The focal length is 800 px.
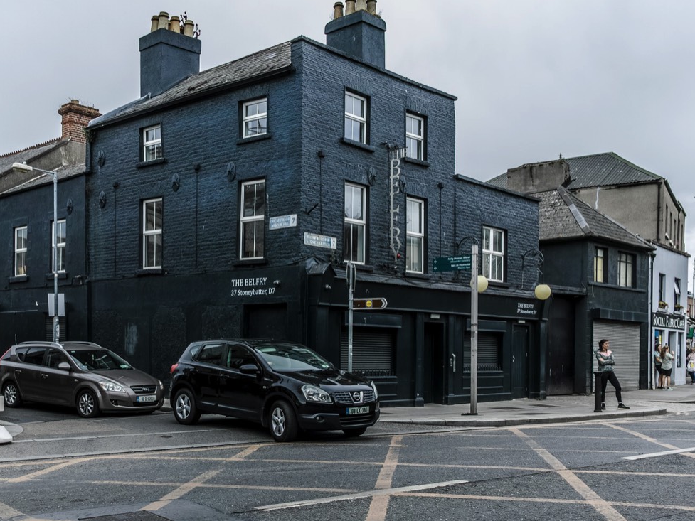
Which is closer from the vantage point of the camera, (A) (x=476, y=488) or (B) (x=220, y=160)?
(A) (x=476, y=488)

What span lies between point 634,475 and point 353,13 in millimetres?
15545

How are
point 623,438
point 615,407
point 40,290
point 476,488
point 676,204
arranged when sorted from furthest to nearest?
1. point 676,204
2. point 40,290
3. point 615,407
4. point 623,438
5. point 476,488

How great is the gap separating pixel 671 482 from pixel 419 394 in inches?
473

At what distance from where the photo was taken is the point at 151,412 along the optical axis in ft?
56.2

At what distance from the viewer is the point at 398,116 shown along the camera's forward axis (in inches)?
840

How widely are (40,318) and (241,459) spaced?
54.5 ft

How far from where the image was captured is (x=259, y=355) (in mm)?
13948

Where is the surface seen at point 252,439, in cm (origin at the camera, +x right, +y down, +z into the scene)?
(-160, 301, 1339)

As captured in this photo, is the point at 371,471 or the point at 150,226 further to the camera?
the point at 150,226

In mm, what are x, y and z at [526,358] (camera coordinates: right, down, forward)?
(5560, 3057, 24837)

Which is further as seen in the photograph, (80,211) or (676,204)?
(676,204)

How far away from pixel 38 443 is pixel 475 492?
7.43m

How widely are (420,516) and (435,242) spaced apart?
1515cm

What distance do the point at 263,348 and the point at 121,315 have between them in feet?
31.4

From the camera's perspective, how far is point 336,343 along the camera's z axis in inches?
744

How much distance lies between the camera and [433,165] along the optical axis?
2213 cm

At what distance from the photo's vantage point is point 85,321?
23564 millimetres

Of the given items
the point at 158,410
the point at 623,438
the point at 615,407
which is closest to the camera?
the point at 623,438

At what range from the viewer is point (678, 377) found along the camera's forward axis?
117ft

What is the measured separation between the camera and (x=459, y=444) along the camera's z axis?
12735 mm

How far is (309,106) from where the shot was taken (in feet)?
62.0

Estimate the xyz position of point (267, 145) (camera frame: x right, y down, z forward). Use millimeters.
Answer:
(-1944, -2812, 19429)
